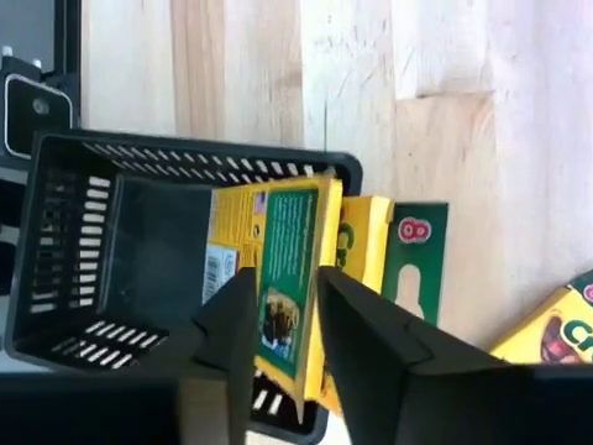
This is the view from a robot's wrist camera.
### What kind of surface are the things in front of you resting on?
They are on a light wooden surface with visible planks.

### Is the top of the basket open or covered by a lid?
The top of the basket is open.

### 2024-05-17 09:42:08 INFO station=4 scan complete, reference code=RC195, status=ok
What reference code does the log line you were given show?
RC195

### The black slotted basket at x=111, y=249 sideways from the fingers: how far, in centimetres?
left: 10 cm

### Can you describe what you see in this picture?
A yellow and green box is between my gripper's dark fingers at a black slotted basket, with more yellow and green packaging to the right.

